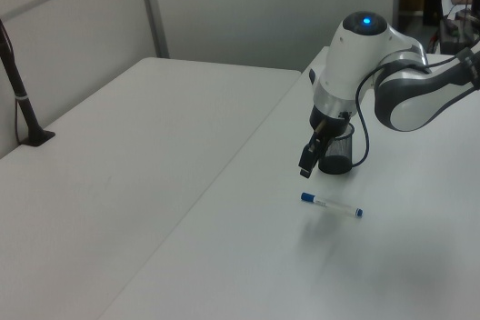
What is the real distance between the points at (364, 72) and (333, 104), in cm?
8.4
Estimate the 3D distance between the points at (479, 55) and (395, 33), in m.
0.15
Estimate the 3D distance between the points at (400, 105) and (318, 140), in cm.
22.3
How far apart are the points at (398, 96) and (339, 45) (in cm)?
12.9
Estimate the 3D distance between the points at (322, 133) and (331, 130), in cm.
1.9
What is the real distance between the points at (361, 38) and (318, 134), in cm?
22.1
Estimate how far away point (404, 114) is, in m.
0.87
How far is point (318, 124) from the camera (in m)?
1.02
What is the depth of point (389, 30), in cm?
89.1
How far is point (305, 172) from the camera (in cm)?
111.3
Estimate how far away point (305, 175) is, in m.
1.12
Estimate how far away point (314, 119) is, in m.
1.03
